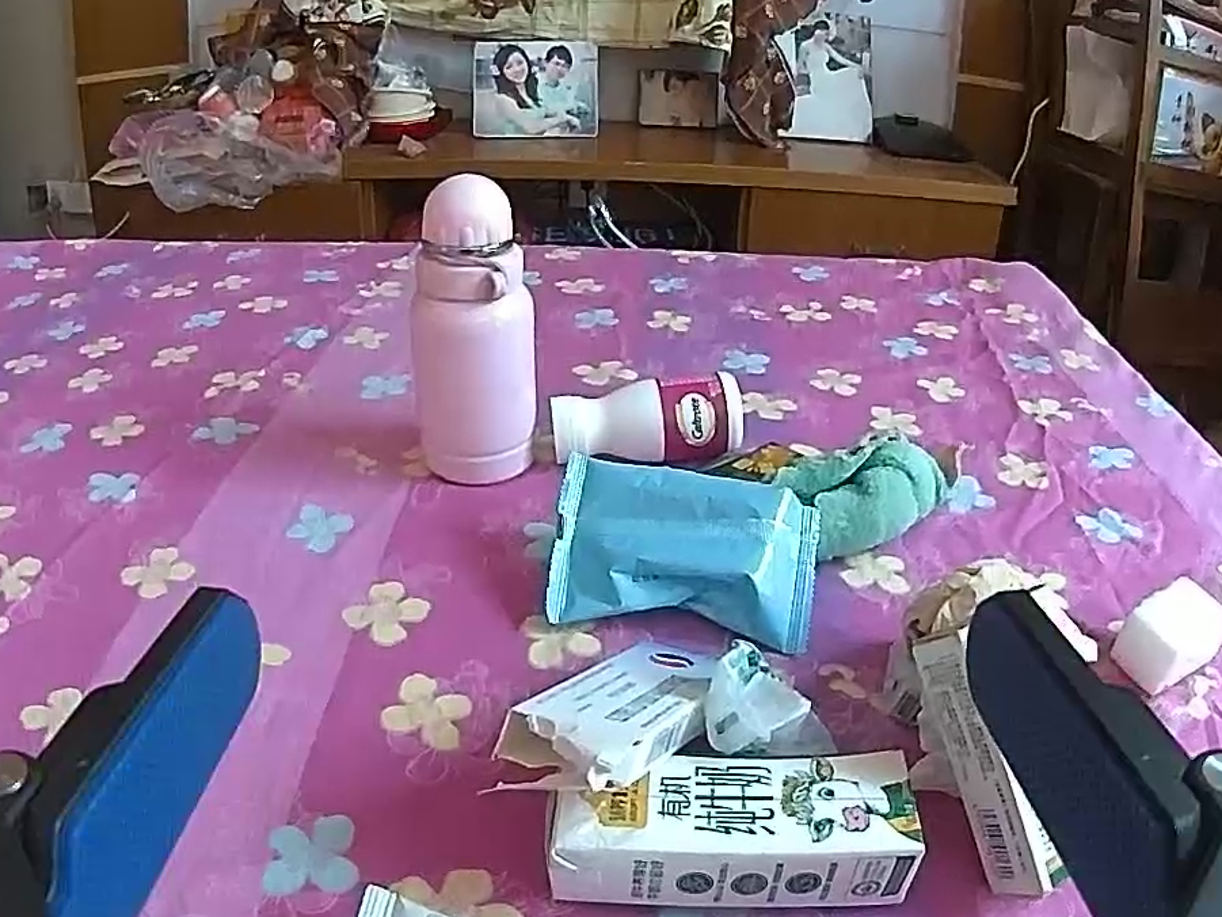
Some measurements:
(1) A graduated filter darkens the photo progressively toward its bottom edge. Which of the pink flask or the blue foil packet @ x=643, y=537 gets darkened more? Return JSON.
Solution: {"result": "the blue foil packet"}
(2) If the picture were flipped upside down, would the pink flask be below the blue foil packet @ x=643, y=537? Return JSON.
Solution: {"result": "yes"}
